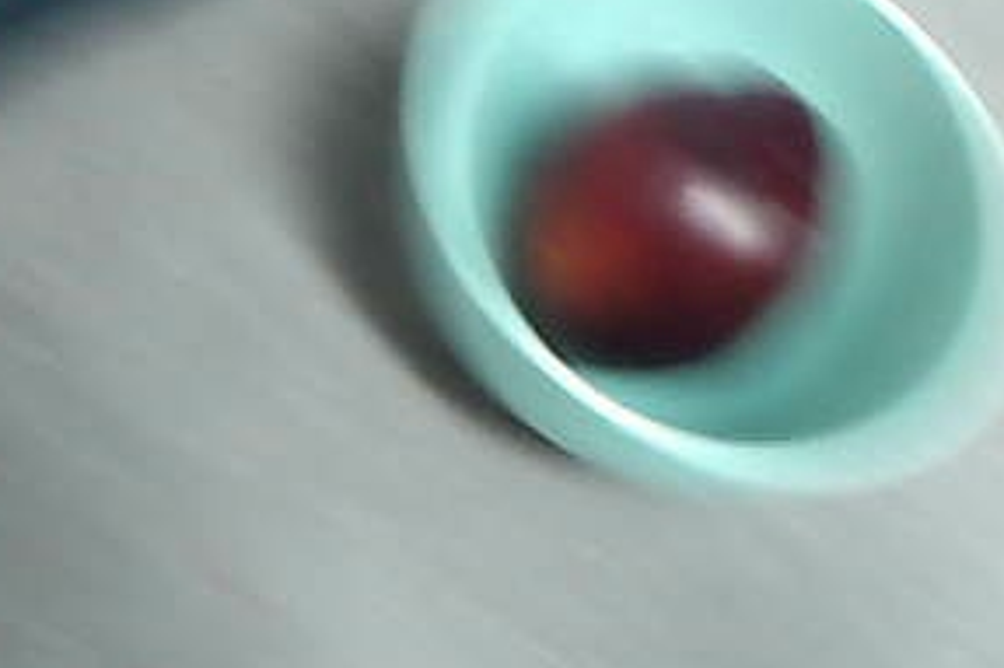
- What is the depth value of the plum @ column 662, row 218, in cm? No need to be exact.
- 30 centimetres
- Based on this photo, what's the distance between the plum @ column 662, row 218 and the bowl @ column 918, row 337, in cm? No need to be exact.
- 6 centimetres
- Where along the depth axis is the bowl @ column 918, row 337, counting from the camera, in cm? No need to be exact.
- 32 centimetres
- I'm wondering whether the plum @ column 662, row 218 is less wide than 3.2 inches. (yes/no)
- Yes
